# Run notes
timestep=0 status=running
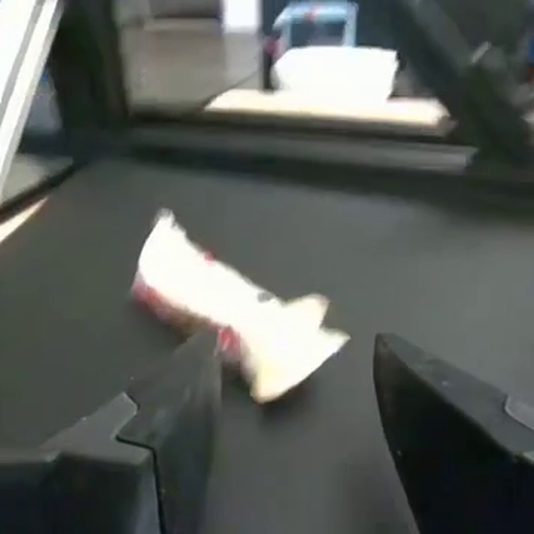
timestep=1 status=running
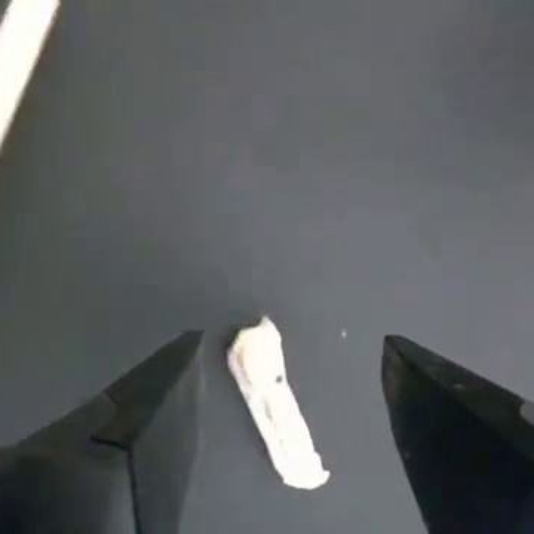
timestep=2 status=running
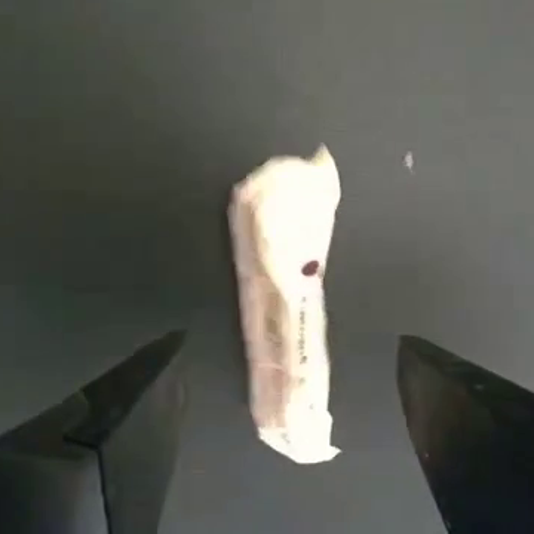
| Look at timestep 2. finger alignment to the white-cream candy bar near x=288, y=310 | left 0.3 cm, up 0.5 cm |
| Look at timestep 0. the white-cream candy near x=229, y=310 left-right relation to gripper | left |
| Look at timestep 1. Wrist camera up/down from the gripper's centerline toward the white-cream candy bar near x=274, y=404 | down |
